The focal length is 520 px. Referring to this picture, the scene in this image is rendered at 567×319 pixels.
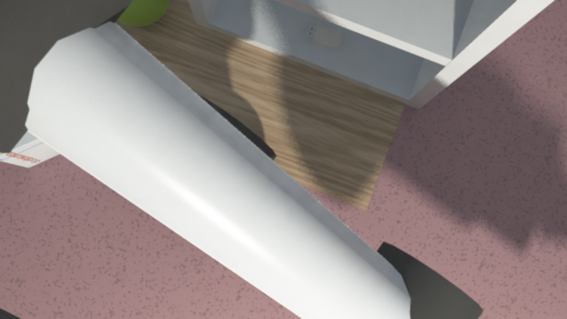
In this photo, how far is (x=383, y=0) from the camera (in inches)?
17.69

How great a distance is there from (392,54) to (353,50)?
1.77 inches

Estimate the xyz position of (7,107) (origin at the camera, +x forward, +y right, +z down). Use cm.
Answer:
(22.8, -12.1, -2.3)

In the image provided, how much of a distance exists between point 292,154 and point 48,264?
295 millimetres

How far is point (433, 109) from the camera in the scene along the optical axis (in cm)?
60.2

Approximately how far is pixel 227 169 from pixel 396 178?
34.7 cm

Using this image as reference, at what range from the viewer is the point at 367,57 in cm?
59.0

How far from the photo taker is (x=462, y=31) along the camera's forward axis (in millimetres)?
445

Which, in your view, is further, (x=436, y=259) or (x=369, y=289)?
(x=436, y=259)

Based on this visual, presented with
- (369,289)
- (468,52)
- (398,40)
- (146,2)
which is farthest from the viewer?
(146,2)

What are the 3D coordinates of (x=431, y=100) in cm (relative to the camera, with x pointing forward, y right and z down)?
(60.4, 17.2, -6.9)

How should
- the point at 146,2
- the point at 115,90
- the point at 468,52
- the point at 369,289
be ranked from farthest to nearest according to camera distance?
1. the point at 146,2
2. the point at 468,52
3. the point at 369,289
4. the point at 115,90

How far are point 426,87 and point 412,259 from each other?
207 mm

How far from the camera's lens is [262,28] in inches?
23.32

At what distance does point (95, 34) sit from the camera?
243 mm

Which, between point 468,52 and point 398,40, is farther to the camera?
point 398,40

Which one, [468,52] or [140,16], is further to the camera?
[140,16]

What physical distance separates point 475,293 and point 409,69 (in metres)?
0.261

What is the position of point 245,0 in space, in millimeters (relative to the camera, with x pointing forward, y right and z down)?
(596, -44, -182)

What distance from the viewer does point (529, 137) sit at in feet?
1.970

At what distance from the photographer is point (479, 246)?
1.913ft

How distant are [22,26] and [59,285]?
425 mm

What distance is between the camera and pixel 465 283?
578 millimetres
